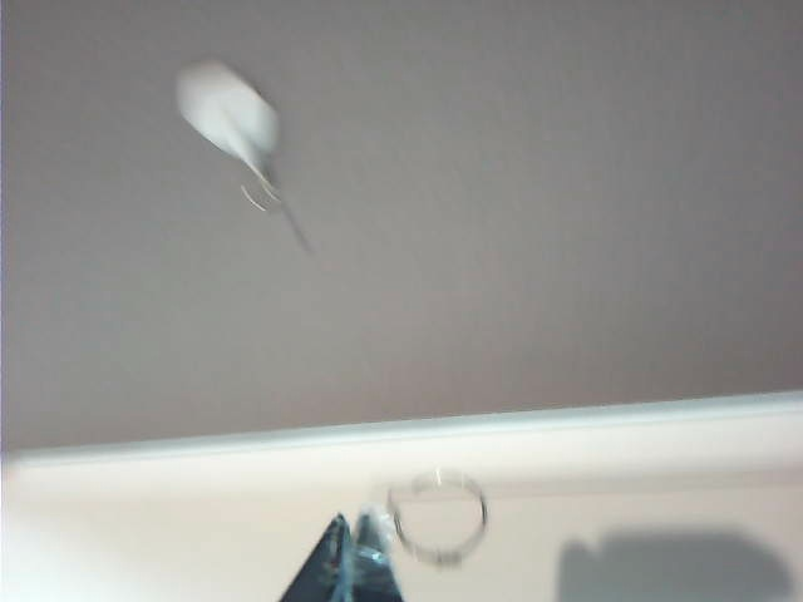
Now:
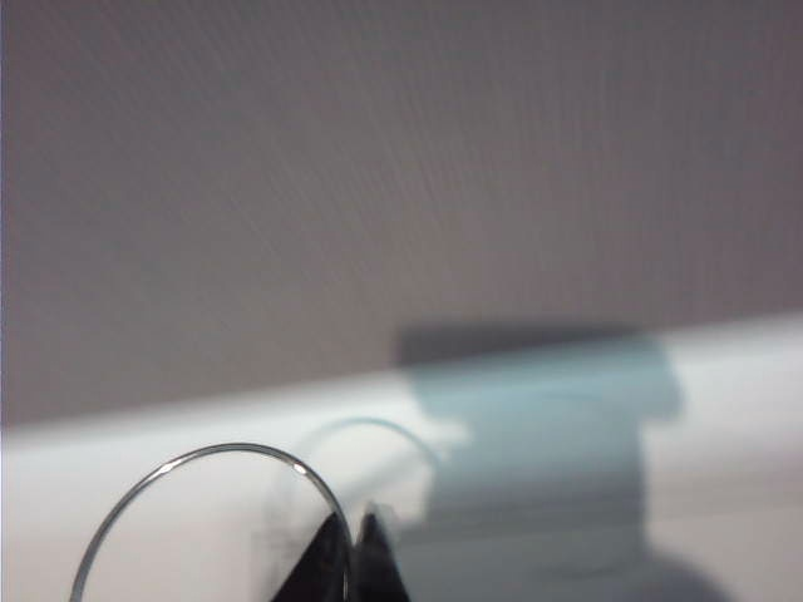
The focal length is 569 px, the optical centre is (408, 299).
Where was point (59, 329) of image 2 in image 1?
[346, 382]
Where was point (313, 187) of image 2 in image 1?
[457, 333]
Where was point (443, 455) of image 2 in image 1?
[505, 474]
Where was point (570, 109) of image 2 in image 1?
[544, 313]
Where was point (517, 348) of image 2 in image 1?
[543, 414]
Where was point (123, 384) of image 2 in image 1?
[355, 415]
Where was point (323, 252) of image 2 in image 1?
[456, 357]
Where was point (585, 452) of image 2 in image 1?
[581, 476]
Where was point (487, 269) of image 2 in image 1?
[522, 369]
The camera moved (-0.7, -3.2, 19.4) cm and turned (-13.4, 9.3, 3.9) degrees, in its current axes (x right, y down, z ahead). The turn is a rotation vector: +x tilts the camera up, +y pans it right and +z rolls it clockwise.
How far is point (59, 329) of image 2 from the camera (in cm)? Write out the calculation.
In image 1: (346, 382)
Lens distortion: small
With the camera's turn undone = (346, 382) rotated by (13.4, -9.3, -3.9) degrees = (252, 256)
Disparity in x = 252 − 59 = 193 px
Pixels from centre = 252 − 408 = -156 px
Depth = (focal length × move right − pixels from centre × move ahead) / disparity = (569 × (-0.7) − (-156) × 19.4) / 193 = (-398.3 − (-3026.4)) / 193 = 2628.1 / 193 = 13.6 cm
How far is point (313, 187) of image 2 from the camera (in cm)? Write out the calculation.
In image 1: (457, 333)
Lens distortion: small
With the camera's turn undone = (457, 333) rotated by (13.4, -9.3, -3.9) degrees = (362, 198)
Disparity in x = 362 − 313 = 49 px
Pixels from centre = 362 − 408 = -46 px
Depth = (focal length × move right − pixels from centre × move ahead) / disparity = (569 × (-0.7) − (-46) × 19.4) / 49 = (-398.3 − (-892.4)) / 49 = 494.1 / 49 = 10.1 cm
